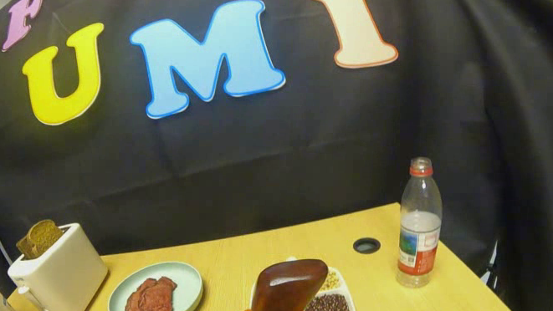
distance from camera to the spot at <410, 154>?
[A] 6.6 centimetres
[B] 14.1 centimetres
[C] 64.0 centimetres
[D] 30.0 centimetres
[C] 64.0 centimetres
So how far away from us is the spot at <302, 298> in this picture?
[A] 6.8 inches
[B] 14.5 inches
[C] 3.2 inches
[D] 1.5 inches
[C] 3.2 inches
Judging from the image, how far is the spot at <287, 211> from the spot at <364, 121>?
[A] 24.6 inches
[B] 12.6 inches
[B] 12.6 inches
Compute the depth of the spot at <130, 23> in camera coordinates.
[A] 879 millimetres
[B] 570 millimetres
[B] 570 millimetres
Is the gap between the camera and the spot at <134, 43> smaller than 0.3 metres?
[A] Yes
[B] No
[B] No
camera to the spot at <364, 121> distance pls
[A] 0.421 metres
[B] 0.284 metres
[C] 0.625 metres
[C] 0.625 metres
